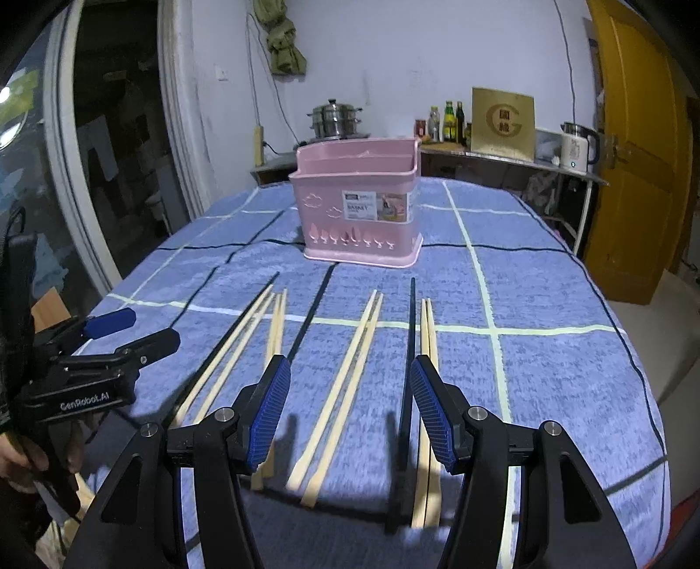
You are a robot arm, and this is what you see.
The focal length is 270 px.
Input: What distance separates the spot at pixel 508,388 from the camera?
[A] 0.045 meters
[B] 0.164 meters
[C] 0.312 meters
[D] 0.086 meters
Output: B
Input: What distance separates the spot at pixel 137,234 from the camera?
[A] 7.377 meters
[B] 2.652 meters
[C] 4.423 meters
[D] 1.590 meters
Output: B
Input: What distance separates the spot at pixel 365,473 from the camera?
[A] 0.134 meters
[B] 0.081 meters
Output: A
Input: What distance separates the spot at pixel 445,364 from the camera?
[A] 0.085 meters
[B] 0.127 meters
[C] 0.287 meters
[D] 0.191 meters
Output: D
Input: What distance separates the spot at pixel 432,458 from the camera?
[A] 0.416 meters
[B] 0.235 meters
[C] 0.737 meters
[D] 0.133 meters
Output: D
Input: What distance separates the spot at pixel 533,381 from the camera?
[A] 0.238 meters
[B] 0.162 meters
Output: B
